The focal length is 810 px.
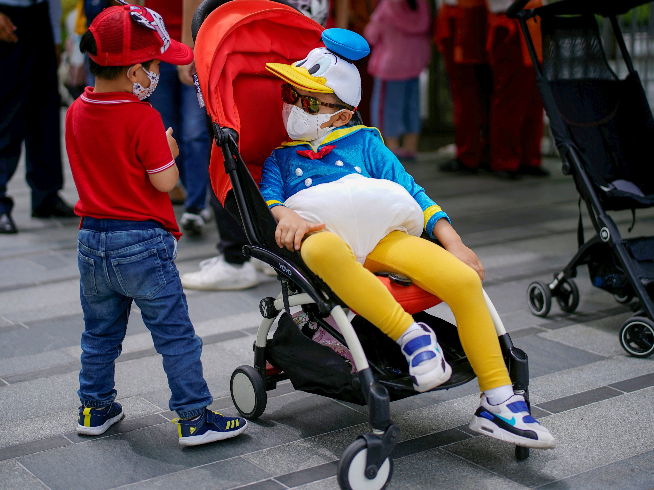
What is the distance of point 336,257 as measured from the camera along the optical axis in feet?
8.16

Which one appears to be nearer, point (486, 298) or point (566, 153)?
point (486, 298)

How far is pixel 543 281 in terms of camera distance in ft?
14.6

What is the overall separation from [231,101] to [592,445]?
5.63 feet

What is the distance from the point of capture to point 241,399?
2956 millimetres

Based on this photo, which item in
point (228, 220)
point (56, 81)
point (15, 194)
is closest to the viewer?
point (228, 220)

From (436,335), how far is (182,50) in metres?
1.33

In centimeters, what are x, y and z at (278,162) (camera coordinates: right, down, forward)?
(-18, -30, 295)

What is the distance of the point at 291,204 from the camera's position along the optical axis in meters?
2.78

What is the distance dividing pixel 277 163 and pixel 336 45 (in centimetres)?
48

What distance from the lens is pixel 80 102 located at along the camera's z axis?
8.57ft

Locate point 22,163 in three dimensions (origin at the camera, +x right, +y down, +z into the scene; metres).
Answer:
(-3.50, -0.93, 9.19)

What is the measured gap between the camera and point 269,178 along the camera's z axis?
288 cm

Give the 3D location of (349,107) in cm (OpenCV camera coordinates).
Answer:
(8, -50, 292)

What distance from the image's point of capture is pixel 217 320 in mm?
4009

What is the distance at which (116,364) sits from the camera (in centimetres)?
345

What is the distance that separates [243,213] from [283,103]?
52cm

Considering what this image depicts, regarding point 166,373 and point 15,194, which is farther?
point 15,194

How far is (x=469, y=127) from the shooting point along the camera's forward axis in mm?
7517

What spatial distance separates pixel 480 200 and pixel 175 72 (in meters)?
2.64

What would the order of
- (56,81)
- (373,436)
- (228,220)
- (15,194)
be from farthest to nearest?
(15,194), (56,81), (228,220), (373,436)

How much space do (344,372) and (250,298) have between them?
1856 millimetres

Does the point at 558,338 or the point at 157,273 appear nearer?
the point at 157,273
